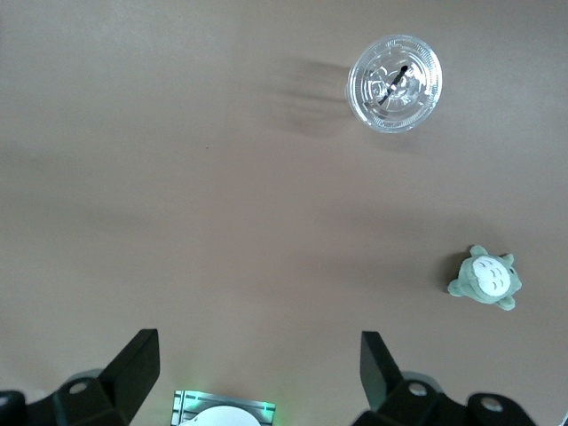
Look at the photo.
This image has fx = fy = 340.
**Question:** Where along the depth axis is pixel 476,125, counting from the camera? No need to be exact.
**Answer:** Looks like 51 cm.

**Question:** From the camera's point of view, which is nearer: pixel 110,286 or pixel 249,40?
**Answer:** Pixel 249,40 is closer.

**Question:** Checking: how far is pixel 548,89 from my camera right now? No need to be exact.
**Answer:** It's 50 cm away.

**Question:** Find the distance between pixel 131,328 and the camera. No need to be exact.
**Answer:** Depth: 61 cm.

